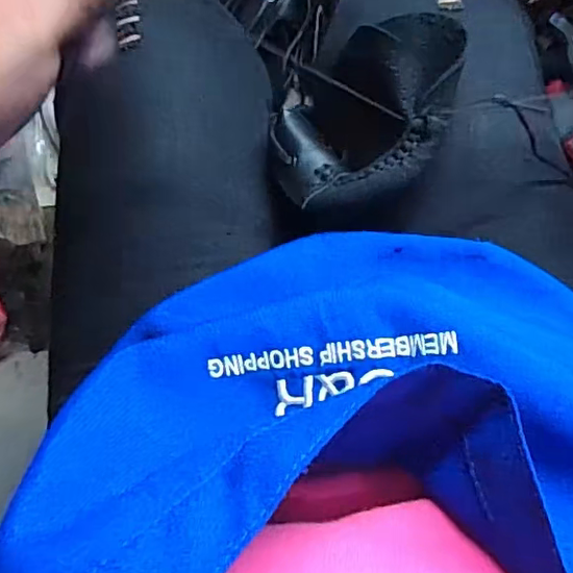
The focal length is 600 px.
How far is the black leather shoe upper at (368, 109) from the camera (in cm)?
31.1
